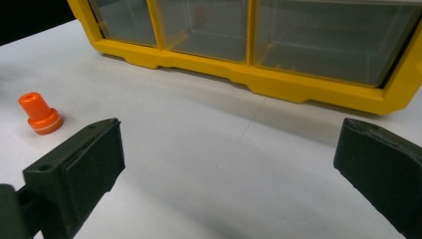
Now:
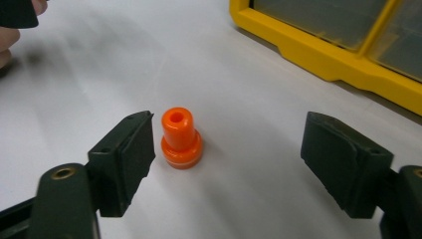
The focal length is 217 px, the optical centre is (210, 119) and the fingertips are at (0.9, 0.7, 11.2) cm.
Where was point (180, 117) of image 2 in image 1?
[31, 95]
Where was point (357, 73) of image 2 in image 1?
[161, 58]
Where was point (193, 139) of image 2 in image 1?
[49, 112]
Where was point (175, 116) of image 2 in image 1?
[28, 96]
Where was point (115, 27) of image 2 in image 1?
[2, 71]
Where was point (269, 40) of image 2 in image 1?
[118, 55]
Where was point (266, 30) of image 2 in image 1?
[113, 49]
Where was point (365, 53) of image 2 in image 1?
[162, 46]
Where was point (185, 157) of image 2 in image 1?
[43, 124]
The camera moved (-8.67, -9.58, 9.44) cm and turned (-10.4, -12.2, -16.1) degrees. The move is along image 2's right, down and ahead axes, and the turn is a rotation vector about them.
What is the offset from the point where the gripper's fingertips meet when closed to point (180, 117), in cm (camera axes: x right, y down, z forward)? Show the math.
In image 1: (31, 95)
Lens distortion: small
Corrected for the turn = (31, 95) rotated by (10.4, 12.2, 16.1) degrees = (108, 21)
Shift in y = 21 − 117 = -96 px
Pixels from centre = 21 − 119 = -98 px
Depth = (focal length × move down − pixels from centre × move ahead) ÷ shift = (217 × (-9.58) − (-98) × 9.44) ÷ (-96) = (-2078.86 − (-925.12)) ÷ (-96) = -1153.74 ÷ (-96) = 12.0 cm
Right of the camera = (x − centre x) × depth ÷ focal length = (180 − 210) × 12.0 ÷ 217 = -1.7 cm
Down from the camera = (y − centre y) × depth ÷ focal length = (117 − 119) × 12.0 ÷ 217 = -0.1 cm
From the fingertips = (right, down, depth) − fingertips = (-1.7, -0.1, 12.0) − (0.9, 0.7, 11.2) = (-2.6, -0.8, 0.8) cm
If I closed now, would that point be between the fingertips? maybe
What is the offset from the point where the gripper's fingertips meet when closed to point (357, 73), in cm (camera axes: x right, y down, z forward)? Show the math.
In image 1: (161, 58)
Lens distortion: small
Corrected for the turn = (161, 58) rotated by (10.4, 12.2, 16.1) degrees = (231, 9)
Shift in x = 231 − 357 = -126 px
Pixels from centre = 231 − 210 = 21 px
Depth = (focal length × move right − pixels from centre × move ahead) ÷ shift = (217 × (-8.67) − 21 × 9.44) ÷ (-126) = (-1881.39 − 198.24) ÷ (-126) = -2079.63 ÷ (-126) = 16.5 cm
Right of the camera = (x − centre x) × depth ÷ focal length = (357 − 210) × 16.5 ÷ 217 = 11.2 cm
Down from the camera = (y − centre y) × depth ÷ focal length = (73 − 119) × 16.5 ÷ 217 = -3.5 cm
From the fingertips = (right, down, depth) − fingertips = (11.2, -3.5, 16.5) − (0.9, 0.7, 11.2) = (10.3, -4.2, 5.3) cm
If I closed now, would that point be between the fingertips? no
